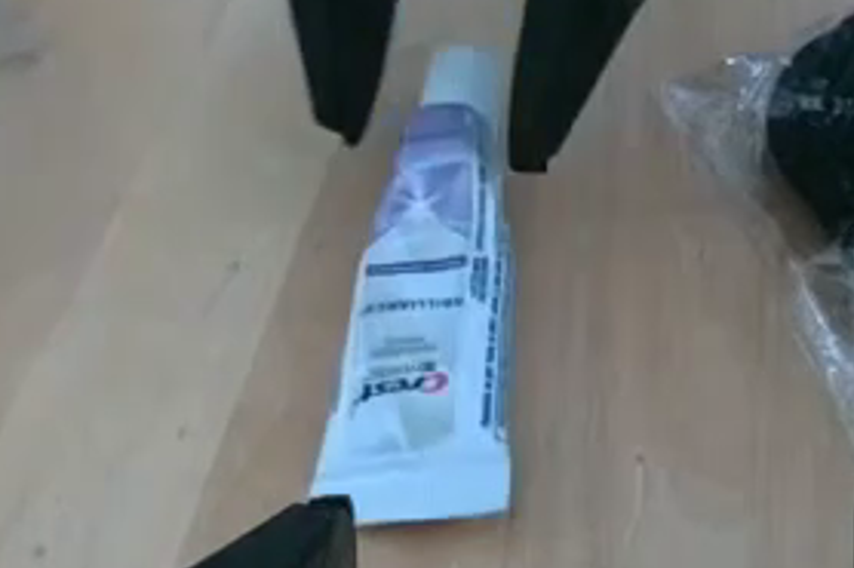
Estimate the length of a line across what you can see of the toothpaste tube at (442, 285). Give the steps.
Physical size ≈ 2.8 cm
Endpoints: (357, 284), (511, 287)
Size in pixels = √((511 − 357)² + (287 − 284)²) = 154 px
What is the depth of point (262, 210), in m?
0.222
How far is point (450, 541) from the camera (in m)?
0.168
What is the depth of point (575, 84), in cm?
18.2
